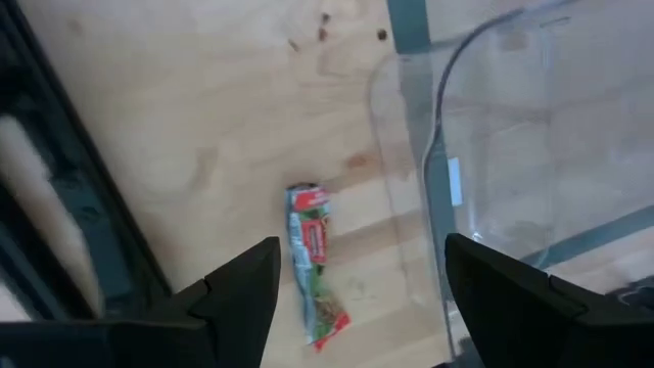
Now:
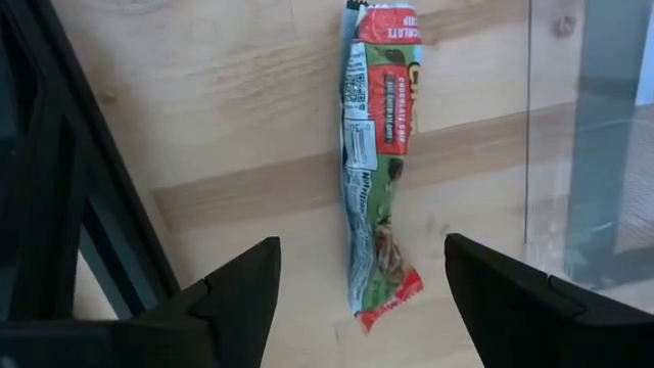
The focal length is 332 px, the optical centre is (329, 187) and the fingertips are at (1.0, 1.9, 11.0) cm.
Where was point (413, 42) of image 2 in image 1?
[322, 203]
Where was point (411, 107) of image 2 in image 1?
[325, 237]
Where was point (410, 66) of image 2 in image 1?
[322, 217]
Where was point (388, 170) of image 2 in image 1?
[318, 268]
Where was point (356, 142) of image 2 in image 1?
[299, 255]
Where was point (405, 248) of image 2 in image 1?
[336, 300]
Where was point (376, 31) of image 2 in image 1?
[302, 203]
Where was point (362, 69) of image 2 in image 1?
[297, 223]
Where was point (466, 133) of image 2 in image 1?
[362, 232]
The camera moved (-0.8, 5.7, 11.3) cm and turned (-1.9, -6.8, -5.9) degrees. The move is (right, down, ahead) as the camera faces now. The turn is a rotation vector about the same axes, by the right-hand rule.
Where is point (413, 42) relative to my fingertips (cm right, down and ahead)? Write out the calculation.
Match in image 1: (322, 203)
Lens distortion: small
With the camera's turn undone = (322, 203) rotated by (1.9, 6.8, 5.9) degrees = (360, 193)
Parallax in y = 193 - 42 = 151 px
Pixels from centre = 193 - 187 = 6 px
Depth = (focal length * move down - pixels from centre * move ahead) / parallax = (332 * 5.7 - 6 * 11.3) / 151 = (1892.4 - 67.8) / 151 = 1824.6 / 151 = 12.1 cm
Right of the camera = (x - centre x) * depth / focal length = (413 - 329) * 12.1 / 332 = 3.1 cm
Down from the camera = (y - centre y) * depth / focal length = (42 - 187) * 12.1 / 332 = -5.3 cm
Offset = (right, down, depth) - fingertips = (3.1, -5.3, 12.1) - (1.0, 1.9, 11.0) = (2.1, -7.2, 1.1) cm
Is that point where the fingertips would close? no
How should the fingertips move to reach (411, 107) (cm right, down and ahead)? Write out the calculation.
Match in image 1: (325, 237)
Lens distortion: small
With the camera's turn undone = (325, 237) rotated by (1.9, 6.8, 5.9) degrees = (360, 227)
Parallax in y = 227 - 107 = 120 px
Pixels from centre = 227 - 187 = 40 px
Depth = (focal length * move down - pixels from centre * move ahead) / parallax = (332 * 5.7 - 40 * 11.3) / 120 = (1892.4 - 452) / 120 = 1440.4 / 120 = 12.0 cm
Right of the camera = (x - centre x) * depth / focal length = (411 - 329) * 12.0 / 332 = 3.0 cm
Down from the camera = (y - centre y) * depth / focal length = (107 - 187) * 12.0 / 332 = -2.9 cm
Offset = (right, down, depth) - fingertips = (3.0, -2.9, 12.0) - (1.0, 1.9, 11.0) = (2.0, -4.8, 1.0) cm
Is that point where the fingertips would close? no
